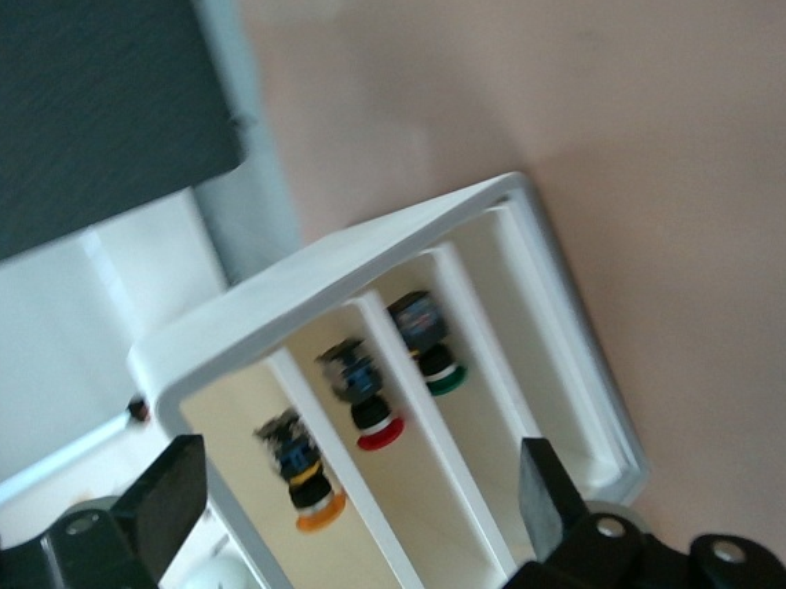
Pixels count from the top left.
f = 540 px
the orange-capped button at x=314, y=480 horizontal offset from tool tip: Left by 4.6 centimeters
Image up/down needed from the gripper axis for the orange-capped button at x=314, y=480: Down
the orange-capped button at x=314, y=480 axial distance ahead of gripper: 18.9 centimeters
